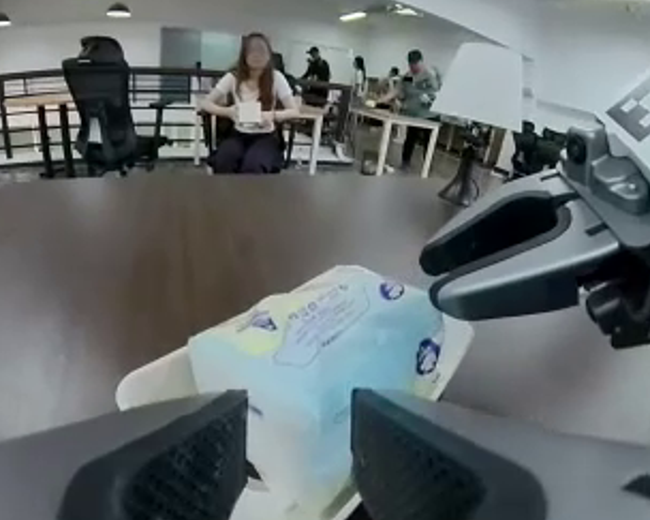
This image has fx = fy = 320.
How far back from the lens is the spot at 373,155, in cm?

442.6 centimetres

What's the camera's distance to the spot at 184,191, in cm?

58.3 centimetres

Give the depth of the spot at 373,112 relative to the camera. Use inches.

143.8 inches

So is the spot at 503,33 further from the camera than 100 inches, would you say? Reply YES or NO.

YES

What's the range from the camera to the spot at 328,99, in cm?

413.2 centimetres

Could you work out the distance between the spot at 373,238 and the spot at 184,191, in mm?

368 millimetres

